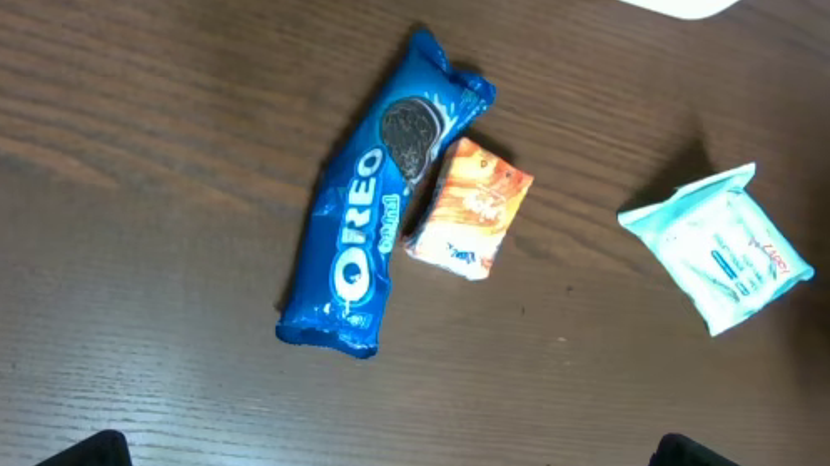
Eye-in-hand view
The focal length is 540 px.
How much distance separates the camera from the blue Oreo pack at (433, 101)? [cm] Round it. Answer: About 31 cm.
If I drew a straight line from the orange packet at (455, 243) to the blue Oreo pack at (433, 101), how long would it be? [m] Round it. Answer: About 0.08 m.
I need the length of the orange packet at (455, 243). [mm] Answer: About 70 mm.
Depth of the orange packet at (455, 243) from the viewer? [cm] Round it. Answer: About 32 cm.
